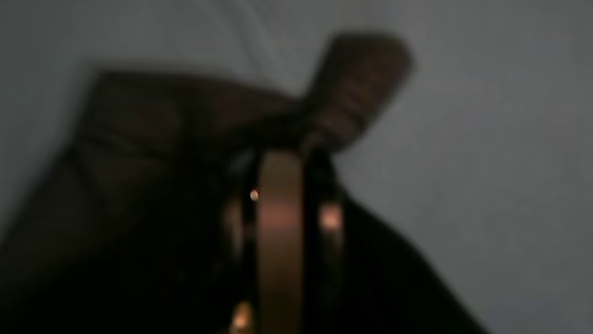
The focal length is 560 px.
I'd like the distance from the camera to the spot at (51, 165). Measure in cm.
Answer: 20.3 cm
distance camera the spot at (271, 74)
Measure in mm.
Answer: 197 mm
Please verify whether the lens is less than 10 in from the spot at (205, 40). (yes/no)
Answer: Yes
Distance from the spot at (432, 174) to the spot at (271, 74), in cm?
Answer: 6.5 cm
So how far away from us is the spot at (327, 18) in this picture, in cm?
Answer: 20.1 cm
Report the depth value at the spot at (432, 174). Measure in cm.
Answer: 18.7 cm
